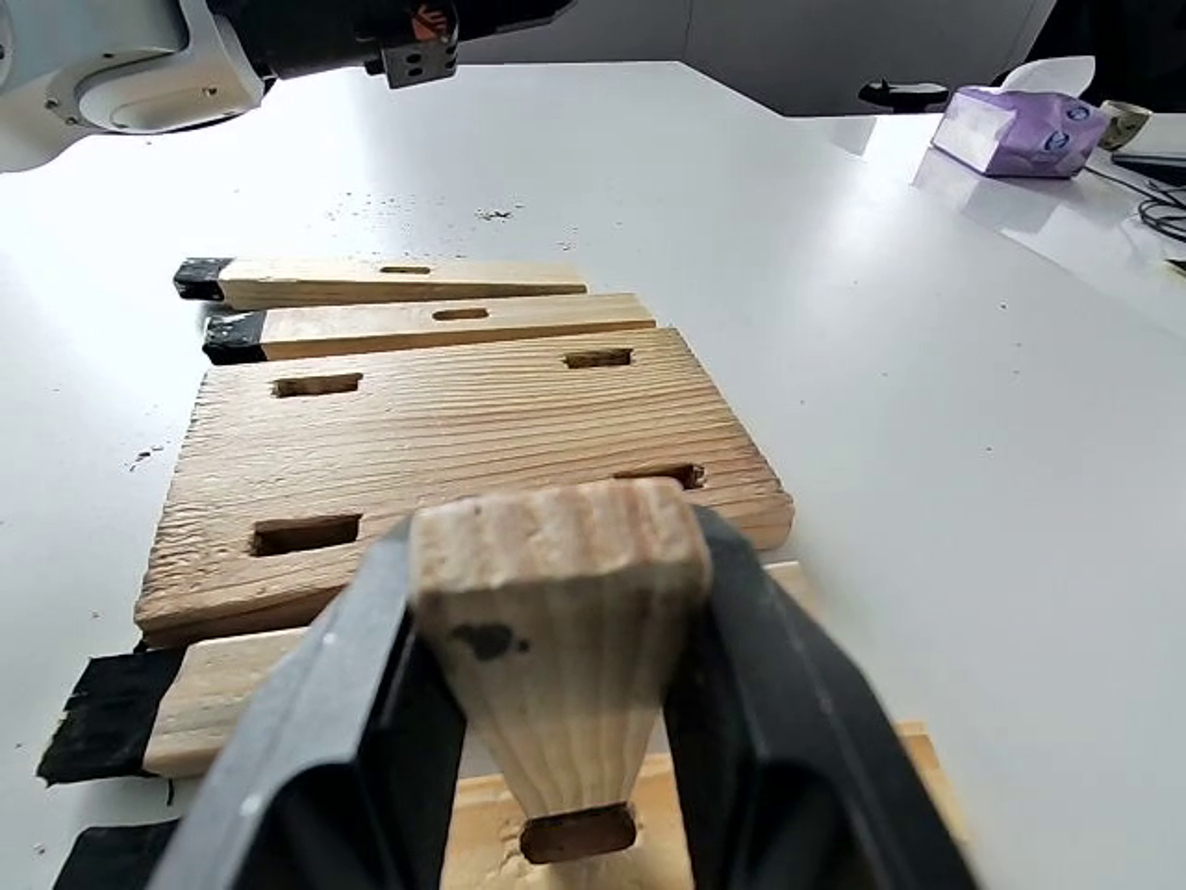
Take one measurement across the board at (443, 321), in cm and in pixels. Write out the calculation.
Real span ≈ 22.6 cm
Endpoints: (205, 340), (641, 306)
Span in the image = √((641 − 205)² + (340 − 306)²) = 437 px
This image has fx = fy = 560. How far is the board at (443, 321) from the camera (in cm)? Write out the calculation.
Depth = focal length × real span ÷ span in the image = 560 × 22.6 ÷ 437 = 29.0 cm
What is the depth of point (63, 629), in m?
0.189
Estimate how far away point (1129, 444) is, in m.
0.296
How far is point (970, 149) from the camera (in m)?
0.587
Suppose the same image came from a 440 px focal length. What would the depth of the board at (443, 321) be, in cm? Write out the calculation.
Depth = focal length × real span ÷ span in the image = 440 × 22.6 ÷ 437 = 22.8 cm
